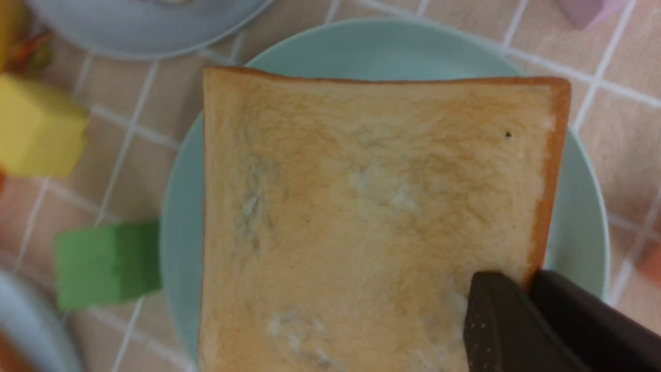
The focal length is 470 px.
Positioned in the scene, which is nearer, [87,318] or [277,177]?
[277,177]

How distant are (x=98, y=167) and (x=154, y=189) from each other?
3.6cm

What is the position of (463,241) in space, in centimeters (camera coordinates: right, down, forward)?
(3.7, 1.4, 13.2)

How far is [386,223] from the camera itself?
140 millimetres

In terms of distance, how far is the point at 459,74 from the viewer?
0.643 ft

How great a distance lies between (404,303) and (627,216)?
0.110m

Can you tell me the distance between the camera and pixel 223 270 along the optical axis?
16.3 cm

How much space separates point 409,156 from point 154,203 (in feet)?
0.518

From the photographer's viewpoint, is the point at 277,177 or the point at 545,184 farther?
the point at 277,177

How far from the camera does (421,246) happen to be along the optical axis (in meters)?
0.137

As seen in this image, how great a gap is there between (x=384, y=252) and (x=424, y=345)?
29 millimetres

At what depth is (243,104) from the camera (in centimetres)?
15.7

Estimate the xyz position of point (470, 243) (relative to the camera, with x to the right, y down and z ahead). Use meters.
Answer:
(0.038, 0.014, 0.131)

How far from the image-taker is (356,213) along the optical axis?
0.143 m

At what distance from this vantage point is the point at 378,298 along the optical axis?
0.142 m

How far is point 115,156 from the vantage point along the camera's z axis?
0.818 ft

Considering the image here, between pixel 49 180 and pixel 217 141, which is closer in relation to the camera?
pixel 217 141

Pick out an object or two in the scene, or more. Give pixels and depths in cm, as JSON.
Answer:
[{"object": "mint-green plate", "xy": [578, 233], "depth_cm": 18.3}, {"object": "yellow cube", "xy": [38, 128], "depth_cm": 22.1}, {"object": "green cube", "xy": [106, 264], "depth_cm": 20.8}]
